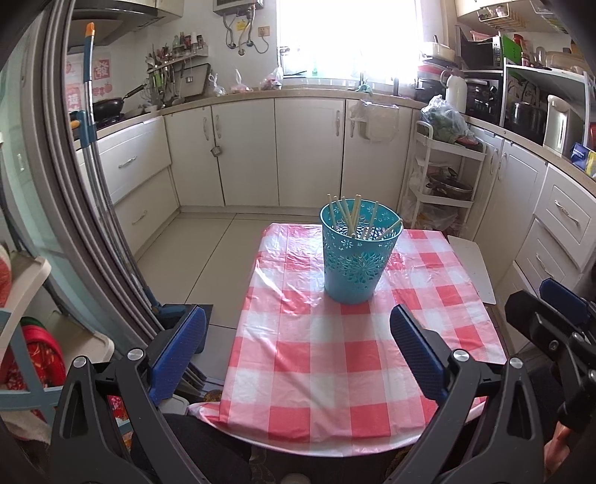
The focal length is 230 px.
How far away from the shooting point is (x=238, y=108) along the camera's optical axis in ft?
3.475

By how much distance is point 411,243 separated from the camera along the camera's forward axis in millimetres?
543

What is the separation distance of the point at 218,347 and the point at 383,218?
0.730 meters

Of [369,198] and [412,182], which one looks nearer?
[412,182]

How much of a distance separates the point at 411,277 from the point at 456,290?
11.4 centimetres

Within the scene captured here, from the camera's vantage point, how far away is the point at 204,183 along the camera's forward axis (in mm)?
1359

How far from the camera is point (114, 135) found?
28.70 inches

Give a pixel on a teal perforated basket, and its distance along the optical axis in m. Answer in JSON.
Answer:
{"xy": [354, 257], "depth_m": 0.328}

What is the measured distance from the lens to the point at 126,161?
86.3cm

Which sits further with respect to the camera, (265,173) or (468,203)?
(265,173)

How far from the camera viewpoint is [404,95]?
4.384 feet

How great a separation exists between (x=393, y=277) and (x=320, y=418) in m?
0.319

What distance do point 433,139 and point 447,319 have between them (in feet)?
2.746

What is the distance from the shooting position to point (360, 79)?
1244mm

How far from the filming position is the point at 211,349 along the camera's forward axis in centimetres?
75.3

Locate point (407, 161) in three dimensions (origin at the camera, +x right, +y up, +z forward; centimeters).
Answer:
(61.9, 45.3, 111.7)

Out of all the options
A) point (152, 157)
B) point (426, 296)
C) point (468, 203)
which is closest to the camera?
point (426, 296)

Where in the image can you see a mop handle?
[89, 112]

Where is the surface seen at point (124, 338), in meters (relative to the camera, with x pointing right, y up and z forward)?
(-0.361, -0.203, 0.351)

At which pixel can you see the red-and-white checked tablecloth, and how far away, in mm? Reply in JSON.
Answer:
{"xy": [335, 372], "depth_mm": 297}
